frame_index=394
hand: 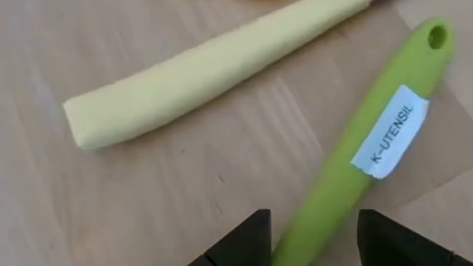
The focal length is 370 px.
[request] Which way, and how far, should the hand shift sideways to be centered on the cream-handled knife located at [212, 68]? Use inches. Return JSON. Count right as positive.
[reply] {"right_in": -1.2}
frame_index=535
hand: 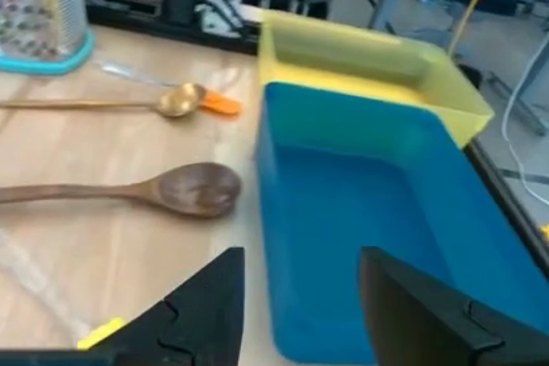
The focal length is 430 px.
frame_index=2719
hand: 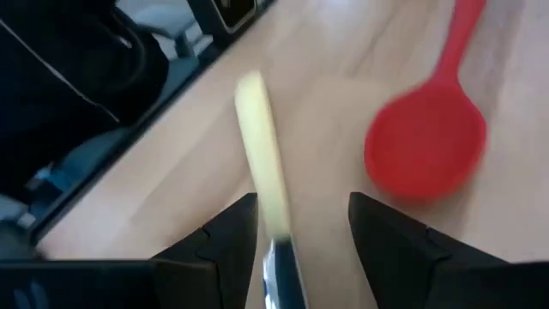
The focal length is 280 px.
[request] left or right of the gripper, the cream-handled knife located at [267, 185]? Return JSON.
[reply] {"value": "left"}
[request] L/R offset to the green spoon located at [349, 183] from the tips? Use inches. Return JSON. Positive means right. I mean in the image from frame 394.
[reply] {"right_in": 0.4}
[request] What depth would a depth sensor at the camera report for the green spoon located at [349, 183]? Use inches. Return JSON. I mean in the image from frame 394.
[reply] {"value_in": 4.2}
